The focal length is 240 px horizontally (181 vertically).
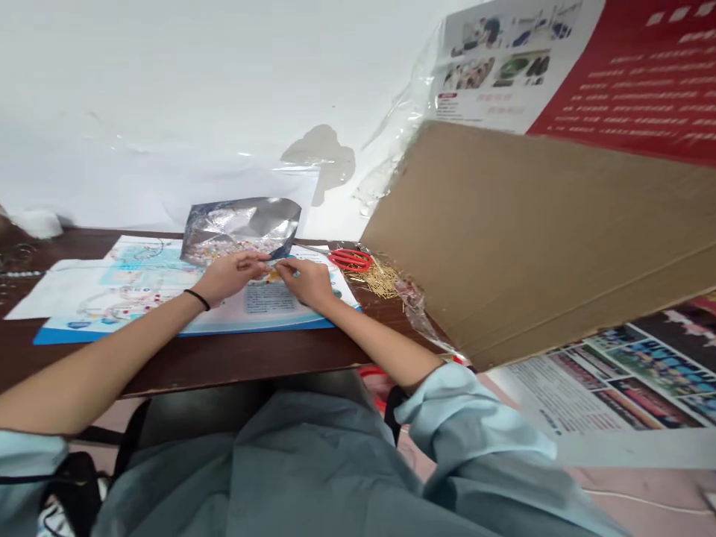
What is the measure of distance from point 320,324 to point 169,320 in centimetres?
20.1

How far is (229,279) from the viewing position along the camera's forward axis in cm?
29.9

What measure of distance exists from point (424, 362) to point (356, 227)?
16.79 inches

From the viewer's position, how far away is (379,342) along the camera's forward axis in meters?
0.320

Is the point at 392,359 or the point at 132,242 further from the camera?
the point at 132,242

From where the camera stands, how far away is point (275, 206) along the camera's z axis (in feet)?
1.588

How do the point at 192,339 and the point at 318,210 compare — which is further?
the point at 318,210

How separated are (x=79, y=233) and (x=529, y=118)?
77.7 cm

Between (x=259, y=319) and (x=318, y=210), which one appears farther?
(x=318, y=210)

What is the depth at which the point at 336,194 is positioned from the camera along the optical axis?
51.4cm

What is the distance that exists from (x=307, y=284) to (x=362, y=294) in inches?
5.84

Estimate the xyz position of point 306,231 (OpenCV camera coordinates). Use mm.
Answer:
(-127, -122, 569)

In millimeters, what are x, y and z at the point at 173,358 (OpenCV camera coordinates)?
(-227, 147, 258)

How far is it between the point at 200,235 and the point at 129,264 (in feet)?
0.437

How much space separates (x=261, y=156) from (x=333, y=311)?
0.376 m

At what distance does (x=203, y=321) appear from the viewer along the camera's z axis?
0.998ft

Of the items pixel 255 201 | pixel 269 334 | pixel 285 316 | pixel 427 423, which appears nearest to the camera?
pixel 427 423

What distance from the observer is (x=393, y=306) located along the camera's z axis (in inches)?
18.22

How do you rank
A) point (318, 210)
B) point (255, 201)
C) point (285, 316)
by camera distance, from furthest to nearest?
point (318, 210), point (255, 201), point (285, 316)

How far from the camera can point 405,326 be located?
16.85 inches

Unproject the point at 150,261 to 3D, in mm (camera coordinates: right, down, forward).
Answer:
(-363, -18, 363)

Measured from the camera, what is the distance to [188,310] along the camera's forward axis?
0.253 meters

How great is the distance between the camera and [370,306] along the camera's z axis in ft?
1.456
